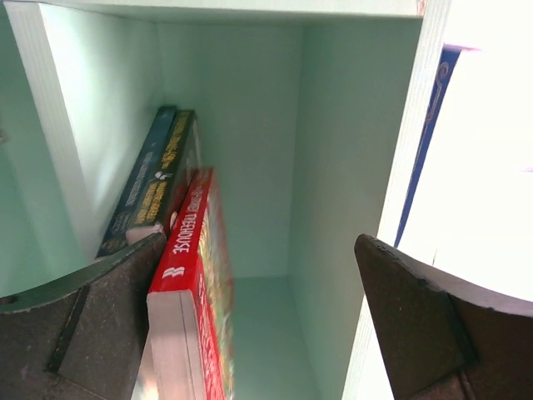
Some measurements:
How far forward, along the gripper's axis, is the dark-spined book near [154, 216] from the tips of the jaws? About 2.0 centimetres
How far would my fingertips travel in a straight line to get to the red book near [191, 291]? About 4.3 centimetres
Say whether the dark-spined book near [154, 216] is left of the gripper. (Y/N) Y
